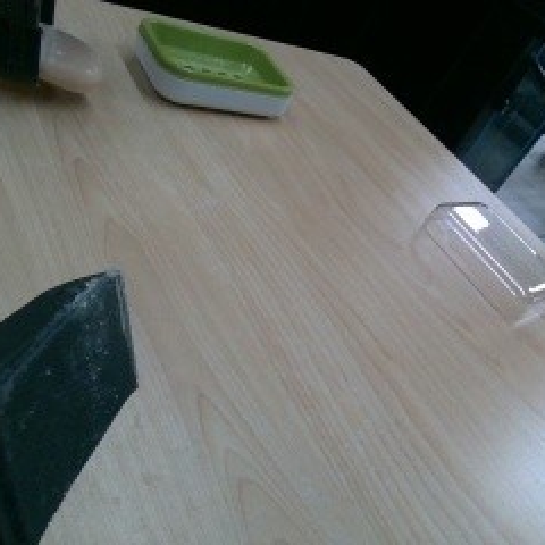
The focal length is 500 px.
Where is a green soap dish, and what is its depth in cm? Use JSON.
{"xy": [207, 71], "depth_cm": 42.8}
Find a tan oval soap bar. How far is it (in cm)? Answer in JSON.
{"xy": [71, 71], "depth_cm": 34.4}
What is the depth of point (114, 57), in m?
0.437
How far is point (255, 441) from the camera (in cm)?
23.6
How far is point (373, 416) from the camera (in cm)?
27.8
